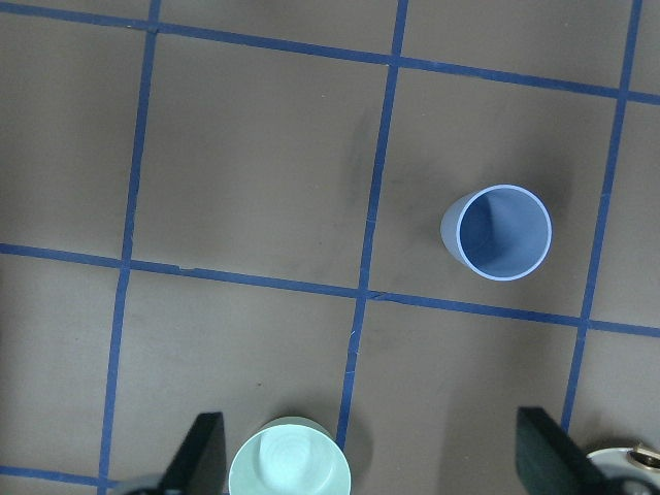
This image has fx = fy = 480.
Pixel (x=330, y=93) and pixel (x=229, y=461): distance?
(A) 0.40 metres
(B) 0.19 metres
A
depth of pixel (x=107, y=368)
(A) 0.85 metres
(B) 0.50 metres
B
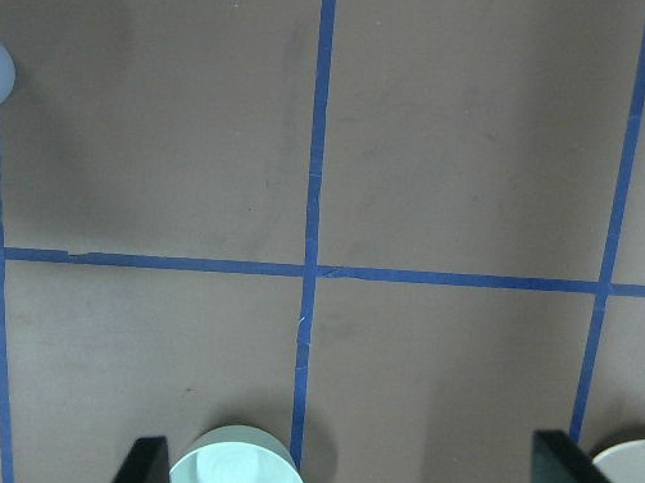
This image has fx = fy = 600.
Pixel (x=628, y=222) and pixel (x=448, y=404): distance?
(A) 0.67 metres
(B) 0.37 metres
(C) 0.20 metres
C
depth of pixel (x=76, y=299)
(A) 2.00 metres
(B) 0.97 metres
(C) 0.47 metres
(D) 4.13 metres
C
